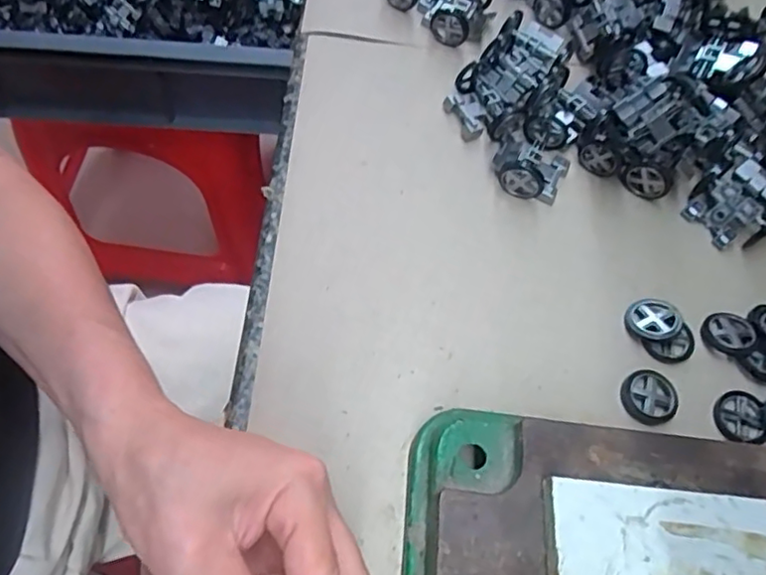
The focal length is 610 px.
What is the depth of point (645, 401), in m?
0.32
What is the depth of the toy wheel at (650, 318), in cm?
33.6
